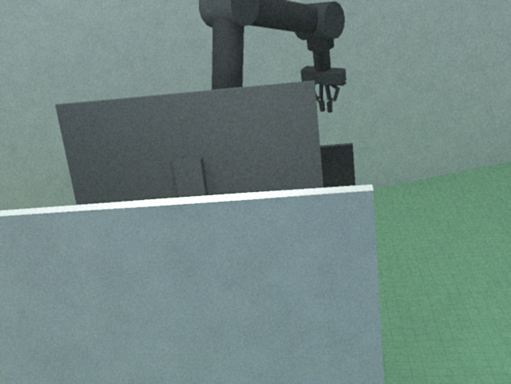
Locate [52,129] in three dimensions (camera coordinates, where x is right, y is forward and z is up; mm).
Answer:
(-1173, 3597, 362)

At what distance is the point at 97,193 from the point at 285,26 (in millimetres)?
612

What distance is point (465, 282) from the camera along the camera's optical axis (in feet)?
9.464

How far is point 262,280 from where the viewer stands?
0.741m

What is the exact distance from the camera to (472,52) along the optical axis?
418.5 cm

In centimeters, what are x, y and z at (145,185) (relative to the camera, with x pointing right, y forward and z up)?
(-22.3, 126.9, 1.4)

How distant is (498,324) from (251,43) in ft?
7.049

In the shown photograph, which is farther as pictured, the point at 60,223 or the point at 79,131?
the point at 79,131

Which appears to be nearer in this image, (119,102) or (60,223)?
(60,223)

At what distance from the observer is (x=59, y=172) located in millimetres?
3674

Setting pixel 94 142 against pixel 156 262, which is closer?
pixel 156 262

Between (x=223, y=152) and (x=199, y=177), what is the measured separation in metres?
0.068

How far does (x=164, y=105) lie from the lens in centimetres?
120.8

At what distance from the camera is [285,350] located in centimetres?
76.9

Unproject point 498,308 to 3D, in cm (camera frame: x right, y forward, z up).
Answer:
(103.1, 264.3, -49.3)

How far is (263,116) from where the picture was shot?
1189mm

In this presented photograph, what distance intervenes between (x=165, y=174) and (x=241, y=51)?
1.166ft

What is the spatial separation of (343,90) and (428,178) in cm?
91.6

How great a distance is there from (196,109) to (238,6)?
0.995 feet

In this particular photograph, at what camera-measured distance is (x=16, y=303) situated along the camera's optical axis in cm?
79.1

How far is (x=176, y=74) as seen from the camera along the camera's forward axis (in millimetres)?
3700
